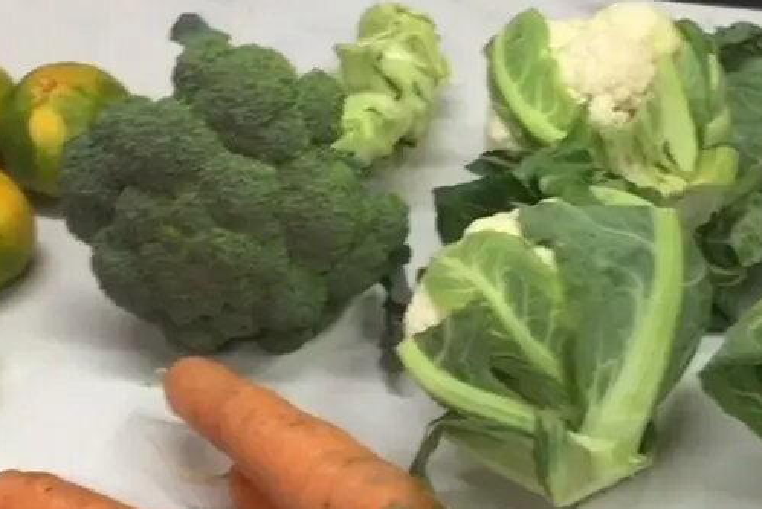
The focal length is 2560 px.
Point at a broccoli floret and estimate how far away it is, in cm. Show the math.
Pixel: (229, 201)
Edge pixels: (93, 123), (379, 283)
Span in pixels = √((379 - 93)² + (283 - 123)²) = 328 px
Physical span ≈ 12.5 cm
Distance = focal length × physical span / span in pixels = 2560 × 12.5 / 328 = 97.6 cm
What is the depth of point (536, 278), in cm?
90.2
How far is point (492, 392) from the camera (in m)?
0.909
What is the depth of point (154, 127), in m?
0.957
